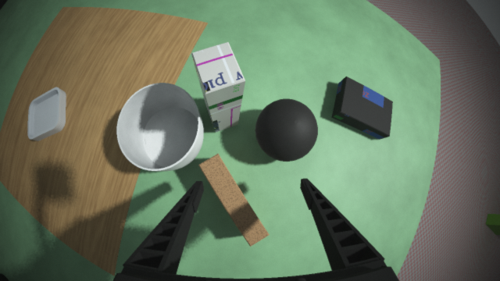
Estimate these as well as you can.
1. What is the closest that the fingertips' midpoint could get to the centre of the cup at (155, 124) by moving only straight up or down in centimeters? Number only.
9
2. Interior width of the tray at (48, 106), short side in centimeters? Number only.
5
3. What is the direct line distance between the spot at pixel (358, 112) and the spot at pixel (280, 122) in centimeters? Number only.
11
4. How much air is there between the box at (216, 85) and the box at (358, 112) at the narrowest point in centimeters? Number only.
11
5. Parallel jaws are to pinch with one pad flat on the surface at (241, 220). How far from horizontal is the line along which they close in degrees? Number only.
90
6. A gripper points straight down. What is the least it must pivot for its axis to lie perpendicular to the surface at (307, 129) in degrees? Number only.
25
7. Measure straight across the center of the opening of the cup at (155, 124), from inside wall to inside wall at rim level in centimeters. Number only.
7
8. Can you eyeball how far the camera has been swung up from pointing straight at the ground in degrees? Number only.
12
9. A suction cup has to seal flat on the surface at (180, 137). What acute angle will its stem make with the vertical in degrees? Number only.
0
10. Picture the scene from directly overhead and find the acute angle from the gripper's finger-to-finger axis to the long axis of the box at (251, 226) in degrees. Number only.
60
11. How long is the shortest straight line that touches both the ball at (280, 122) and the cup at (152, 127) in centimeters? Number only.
5
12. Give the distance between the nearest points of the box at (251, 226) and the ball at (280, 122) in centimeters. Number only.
3
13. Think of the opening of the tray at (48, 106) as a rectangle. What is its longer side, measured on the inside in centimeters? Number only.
7
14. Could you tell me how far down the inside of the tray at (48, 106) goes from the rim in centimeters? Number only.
1
